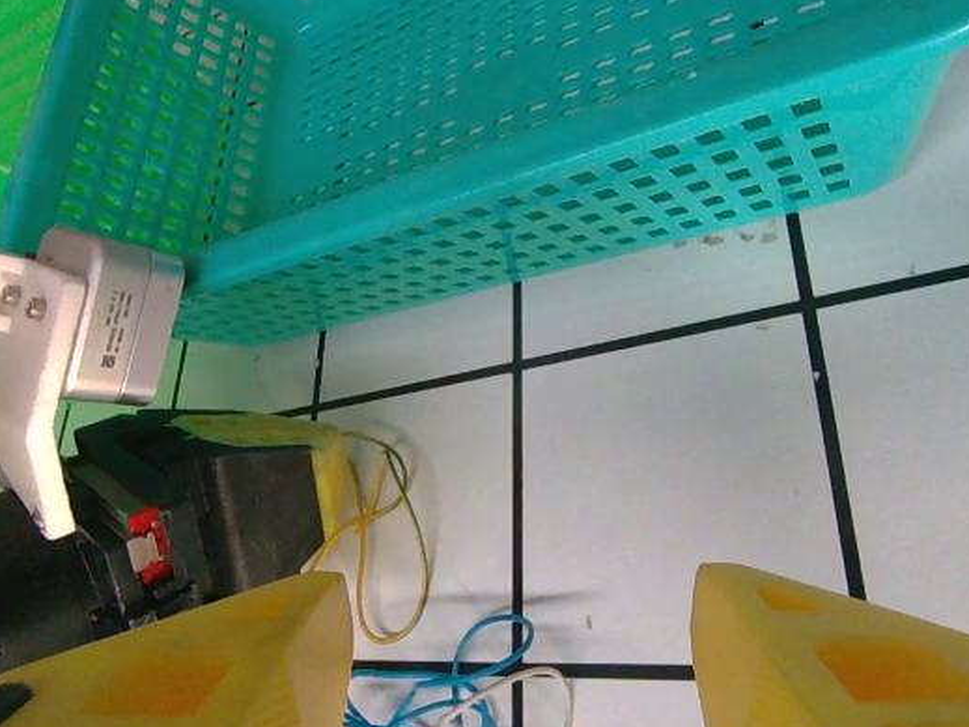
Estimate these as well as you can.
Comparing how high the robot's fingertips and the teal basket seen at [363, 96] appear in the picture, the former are lower.
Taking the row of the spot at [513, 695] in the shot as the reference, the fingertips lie above it.
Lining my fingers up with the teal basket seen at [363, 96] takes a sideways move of 2.8 in to the left.
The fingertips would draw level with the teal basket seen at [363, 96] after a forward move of 12.3 in.
